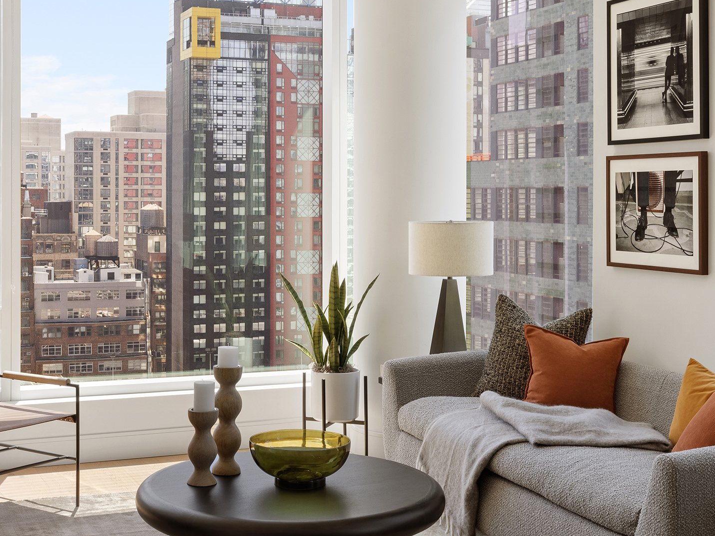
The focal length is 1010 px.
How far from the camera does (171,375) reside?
549 cm

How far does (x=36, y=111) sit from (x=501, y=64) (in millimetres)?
2423

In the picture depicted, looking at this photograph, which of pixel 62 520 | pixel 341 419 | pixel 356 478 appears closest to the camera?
pixel 356 478

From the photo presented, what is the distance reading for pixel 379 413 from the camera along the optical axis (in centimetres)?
522

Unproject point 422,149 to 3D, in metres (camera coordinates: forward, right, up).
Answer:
(5.13, 0.33, 0.61)

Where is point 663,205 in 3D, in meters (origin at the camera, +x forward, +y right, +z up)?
(4.08, 1.22, 0.25)

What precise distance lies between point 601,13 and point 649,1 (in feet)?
1.02

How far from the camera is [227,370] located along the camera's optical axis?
3303 mm

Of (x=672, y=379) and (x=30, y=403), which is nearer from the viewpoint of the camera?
(x=672, y=379)

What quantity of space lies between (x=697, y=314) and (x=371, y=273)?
5.84 ft

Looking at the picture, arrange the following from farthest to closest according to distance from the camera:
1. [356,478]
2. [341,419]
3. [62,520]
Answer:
[341,419] → [62,520] → [356,478]

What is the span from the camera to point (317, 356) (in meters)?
5.00

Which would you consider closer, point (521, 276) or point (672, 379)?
point (672, 379)

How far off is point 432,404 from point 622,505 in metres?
1.34

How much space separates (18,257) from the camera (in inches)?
201

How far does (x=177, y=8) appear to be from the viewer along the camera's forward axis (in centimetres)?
539

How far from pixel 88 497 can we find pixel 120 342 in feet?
3.61

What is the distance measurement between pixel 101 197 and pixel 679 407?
313 centimetres

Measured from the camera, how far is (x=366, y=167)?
5198 mm

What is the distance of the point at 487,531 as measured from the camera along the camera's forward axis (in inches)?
146

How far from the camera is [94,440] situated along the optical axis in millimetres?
5132

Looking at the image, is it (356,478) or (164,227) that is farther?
(164,227)

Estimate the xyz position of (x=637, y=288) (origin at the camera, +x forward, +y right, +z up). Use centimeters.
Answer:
(428, 117, -8)
